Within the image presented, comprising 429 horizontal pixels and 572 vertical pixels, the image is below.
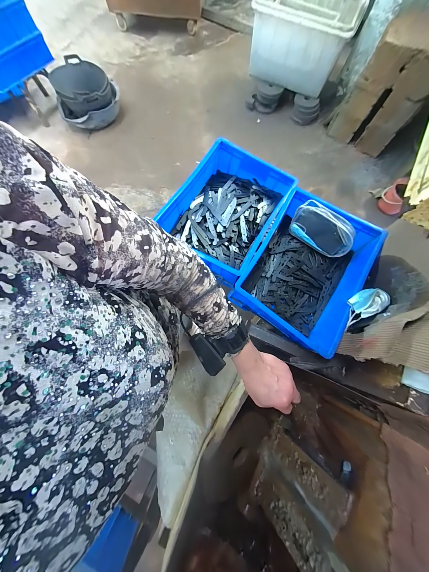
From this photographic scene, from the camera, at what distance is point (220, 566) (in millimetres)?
396

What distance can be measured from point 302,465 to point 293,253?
56.1 centimetres

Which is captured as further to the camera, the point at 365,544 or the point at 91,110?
the point at 91,110

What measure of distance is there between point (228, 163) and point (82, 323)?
0.748m

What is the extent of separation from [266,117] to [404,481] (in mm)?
2535

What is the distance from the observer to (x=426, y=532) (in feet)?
0.764

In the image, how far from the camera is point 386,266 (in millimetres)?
498

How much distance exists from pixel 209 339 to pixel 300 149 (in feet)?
6.934

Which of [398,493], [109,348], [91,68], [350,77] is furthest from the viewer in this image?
[350,77]

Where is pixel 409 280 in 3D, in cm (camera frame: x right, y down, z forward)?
(42.9, -1.1, 41.5)

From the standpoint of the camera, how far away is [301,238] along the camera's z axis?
2.127 feet

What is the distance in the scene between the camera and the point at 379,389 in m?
0.398

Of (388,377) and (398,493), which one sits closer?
(398,493)

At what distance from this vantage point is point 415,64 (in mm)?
1165

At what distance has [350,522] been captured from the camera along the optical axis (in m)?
0.298

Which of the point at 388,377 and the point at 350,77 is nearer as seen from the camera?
the point at 388,377

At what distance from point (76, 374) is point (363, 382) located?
22.32 inches

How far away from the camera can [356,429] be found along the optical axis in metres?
0.384

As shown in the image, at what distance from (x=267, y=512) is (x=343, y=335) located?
1.420ft

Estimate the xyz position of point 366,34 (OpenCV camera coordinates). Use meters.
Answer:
(1.187, -1.971, 1.475)

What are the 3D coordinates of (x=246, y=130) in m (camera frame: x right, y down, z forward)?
(0.318, -1.551, 1.876)

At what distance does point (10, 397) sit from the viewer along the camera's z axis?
4.30 inches

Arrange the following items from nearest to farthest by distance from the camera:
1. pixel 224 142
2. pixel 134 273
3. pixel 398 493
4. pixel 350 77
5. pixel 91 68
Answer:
pixel 134 273
pixel 398 493
pixel 224 142
pixel 91 68
pixel 350 77
